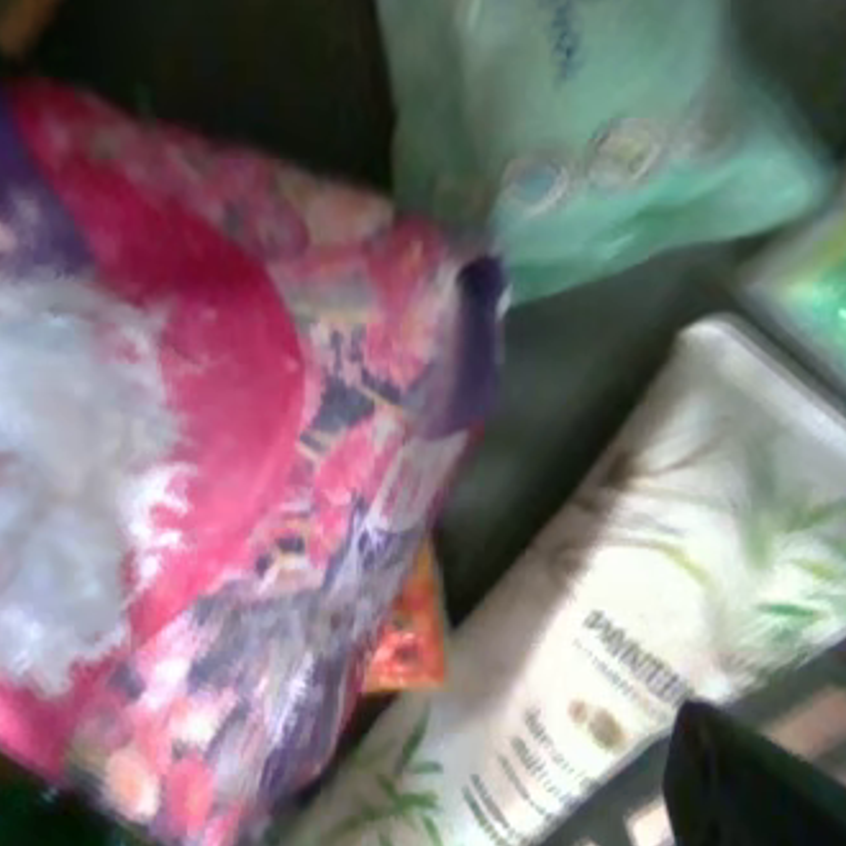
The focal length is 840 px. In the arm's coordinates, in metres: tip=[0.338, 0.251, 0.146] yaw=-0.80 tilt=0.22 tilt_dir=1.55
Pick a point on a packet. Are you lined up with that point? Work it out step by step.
Packet: pixel (744, 534)
Where the gripper would land: (364, 579)
Offset right in the picture ≈ 0.076 m
Offset up in the picture ≈ -0.006 m (as if seen from straight overhead; perspective puts the point's pixel above the landing spot)
Picture right, in the arm's axes = (cos(yaw), sin(yaw)) = (cos(-0.80), sin(-0.80)) = (0.697, -0.717)
Picture up, in the arm's axes = (-sin(yaw), cos(yaw)) = (0.717, 0.697)
Move = offset right × picture right + offset up × picture up = 0.076 × (0.697, -0.717) + (-0.006) × (0.717, 0.697) = (0.049, -0.059) m
New position = tip + move = (0.338, 0.251) + (0.049, -0.059) = (0.387, 0.192) m
Distance to move = √(0.049² + (-0.059)²) = 0.077 m
Lined up (within 0.02 m)? 0.077 ≥ 0.02, so no
